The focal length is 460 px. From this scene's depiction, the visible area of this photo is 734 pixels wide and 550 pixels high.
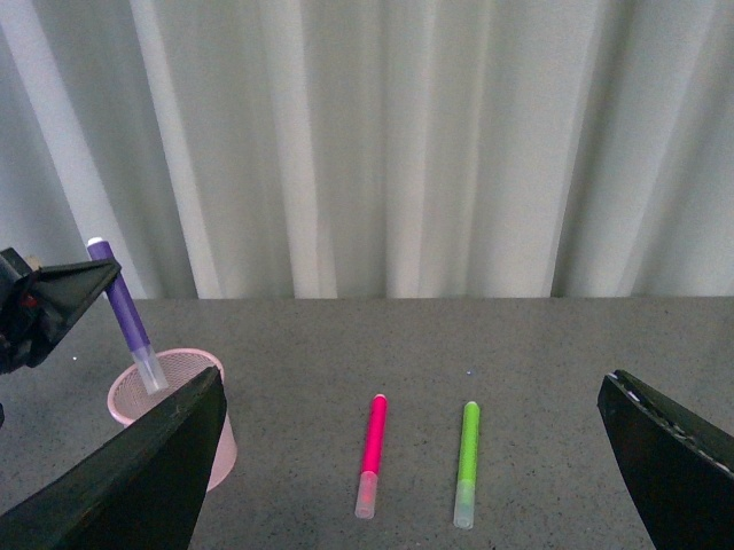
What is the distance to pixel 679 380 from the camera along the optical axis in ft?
1.66

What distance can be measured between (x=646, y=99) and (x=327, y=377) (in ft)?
1.61

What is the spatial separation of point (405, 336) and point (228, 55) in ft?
1.32

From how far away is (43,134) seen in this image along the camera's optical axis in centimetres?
57.8

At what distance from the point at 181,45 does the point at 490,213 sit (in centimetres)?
43.1

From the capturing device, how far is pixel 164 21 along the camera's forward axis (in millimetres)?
473

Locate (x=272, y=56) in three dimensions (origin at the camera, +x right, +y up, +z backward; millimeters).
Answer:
(-106, 252, -511)

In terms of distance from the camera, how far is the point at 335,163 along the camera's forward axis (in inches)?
23.35

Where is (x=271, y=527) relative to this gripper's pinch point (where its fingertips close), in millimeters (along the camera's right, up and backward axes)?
(-86, -179, -268)

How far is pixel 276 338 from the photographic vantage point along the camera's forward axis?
1.933 ft

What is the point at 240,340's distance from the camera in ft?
1.92

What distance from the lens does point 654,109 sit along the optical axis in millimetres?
526

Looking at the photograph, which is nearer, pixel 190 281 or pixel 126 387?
pixel 126 387

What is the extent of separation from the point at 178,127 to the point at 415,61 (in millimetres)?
285

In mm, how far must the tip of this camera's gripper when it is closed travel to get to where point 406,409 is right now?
394

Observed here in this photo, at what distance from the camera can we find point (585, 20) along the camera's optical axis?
0.47 metres

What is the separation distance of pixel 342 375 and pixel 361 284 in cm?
21.8

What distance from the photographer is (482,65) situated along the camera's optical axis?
0.55 m

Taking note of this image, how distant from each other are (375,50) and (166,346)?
445mm

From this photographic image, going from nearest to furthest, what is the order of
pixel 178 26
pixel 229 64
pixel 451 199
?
pixel 178 26
pixel 229 64
pixel 451 199

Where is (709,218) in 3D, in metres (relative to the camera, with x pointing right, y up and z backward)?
(0.461, 0.084, -0.608)

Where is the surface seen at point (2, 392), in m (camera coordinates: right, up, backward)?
(-0.412, -0.127, -0.511)

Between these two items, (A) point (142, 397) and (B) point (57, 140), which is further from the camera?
(B) point (57, 140)

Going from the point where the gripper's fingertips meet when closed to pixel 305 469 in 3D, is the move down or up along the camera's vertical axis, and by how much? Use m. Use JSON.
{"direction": "down", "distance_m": 0.150}

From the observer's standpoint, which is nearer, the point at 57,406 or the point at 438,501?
the point at 438,501

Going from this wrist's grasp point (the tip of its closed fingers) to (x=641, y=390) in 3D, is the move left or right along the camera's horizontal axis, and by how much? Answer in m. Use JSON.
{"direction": "right", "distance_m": 0.046}

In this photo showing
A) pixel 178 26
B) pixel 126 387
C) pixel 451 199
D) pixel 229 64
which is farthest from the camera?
pixel 451 199
